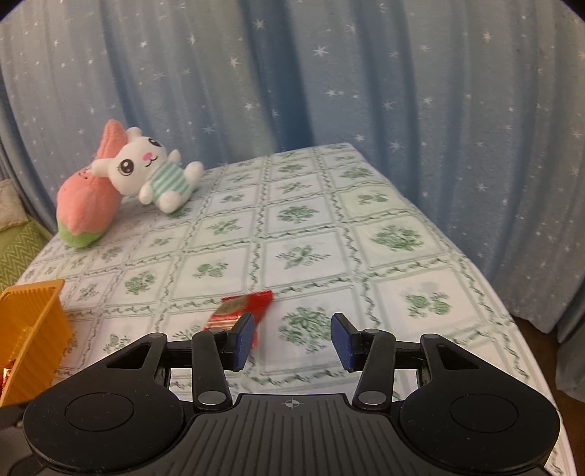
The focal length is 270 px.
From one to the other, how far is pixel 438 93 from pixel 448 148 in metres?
0.136

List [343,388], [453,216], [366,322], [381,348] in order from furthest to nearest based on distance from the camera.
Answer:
[453,216]
[366,322]
[343,388]
[381,348]

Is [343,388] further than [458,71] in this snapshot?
No

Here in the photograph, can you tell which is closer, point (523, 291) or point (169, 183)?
point (169, 183)

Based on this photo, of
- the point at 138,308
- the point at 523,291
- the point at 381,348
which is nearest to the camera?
the point at 381,348

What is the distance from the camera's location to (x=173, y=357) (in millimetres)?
82

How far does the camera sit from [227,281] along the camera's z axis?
269mm

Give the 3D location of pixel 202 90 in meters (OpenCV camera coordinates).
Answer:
(-0.224, -0.410, 0.575)

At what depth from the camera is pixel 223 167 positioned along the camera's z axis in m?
0.563

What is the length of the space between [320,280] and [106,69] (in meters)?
0.878

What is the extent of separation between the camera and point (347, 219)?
0.313 metres

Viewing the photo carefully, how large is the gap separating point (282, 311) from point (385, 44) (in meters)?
0.597

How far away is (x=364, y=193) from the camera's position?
13.85 inches

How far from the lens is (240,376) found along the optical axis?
0.188 meters

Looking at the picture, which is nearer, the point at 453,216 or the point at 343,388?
the point at 343,388

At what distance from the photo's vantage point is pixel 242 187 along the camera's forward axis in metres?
0.451

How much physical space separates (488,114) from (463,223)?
0.306m

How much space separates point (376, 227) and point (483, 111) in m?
0.460

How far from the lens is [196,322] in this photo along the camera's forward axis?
23.6 cm

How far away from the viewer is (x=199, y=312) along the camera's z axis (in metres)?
0.244

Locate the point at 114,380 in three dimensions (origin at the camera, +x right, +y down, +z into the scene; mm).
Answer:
(-47, 33, 55)

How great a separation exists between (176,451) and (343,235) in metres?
0.271

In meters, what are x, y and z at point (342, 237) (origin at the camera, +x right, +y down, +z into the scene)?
(0.054, -0.018, 0.290)
